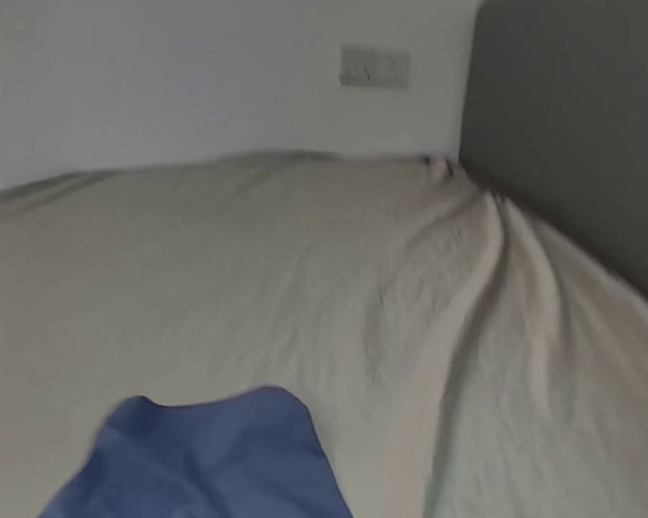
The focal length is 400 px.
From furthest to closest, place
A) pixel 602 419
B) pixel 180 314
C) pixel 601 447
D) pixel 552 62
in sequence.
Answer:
1. pixel 552 62
2. pixel 180 314
3. pixel 602 419
4. pixel 601 447

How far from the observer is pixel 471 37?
943 millimetres

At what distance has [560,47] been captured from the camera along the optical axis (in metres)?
0.582

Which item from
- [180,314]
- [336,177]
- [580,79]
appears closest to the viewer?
[180,314]

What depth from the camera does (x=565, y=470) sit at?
21.1cm

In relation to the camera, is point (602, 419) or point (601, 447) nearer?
point (601, 447)

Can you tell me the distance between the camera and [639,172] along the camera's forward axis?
16.88 inches

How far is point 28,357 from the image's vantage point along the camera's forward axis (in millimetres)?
315

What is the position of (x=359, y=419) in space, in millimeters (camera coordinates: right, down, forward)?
(25, 111, 259)

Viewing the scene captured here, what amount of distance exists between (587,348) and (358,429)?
26.3cm

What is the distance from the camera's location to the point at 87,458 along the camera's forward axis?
209mm

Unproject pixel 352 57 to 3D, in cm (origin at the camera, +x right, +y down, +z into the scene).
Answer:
(6.7, -53.4, 97.6)

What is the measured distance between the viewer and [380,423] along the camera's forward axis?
0.839 ft

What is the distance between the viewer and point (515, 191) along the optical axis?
0.773m

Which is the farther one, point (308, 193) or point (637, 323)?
point (308, 193)

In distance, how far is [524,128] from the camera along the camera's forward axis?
729mm

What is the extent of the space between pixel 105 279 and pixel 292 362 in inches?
11.34

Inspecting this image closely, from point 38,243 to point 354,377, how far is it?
0.601m

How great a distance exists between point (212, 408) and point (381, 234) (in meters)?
0.375

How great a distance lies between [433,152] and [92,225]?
0.883 metres

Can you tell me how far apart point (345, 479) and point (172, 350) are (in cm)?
19.3

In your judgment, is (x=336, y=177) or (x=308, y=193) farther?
(x=336, y=177)

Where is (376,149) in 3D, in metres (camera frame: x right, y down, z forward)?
(0.140, -0.309, 1.092)
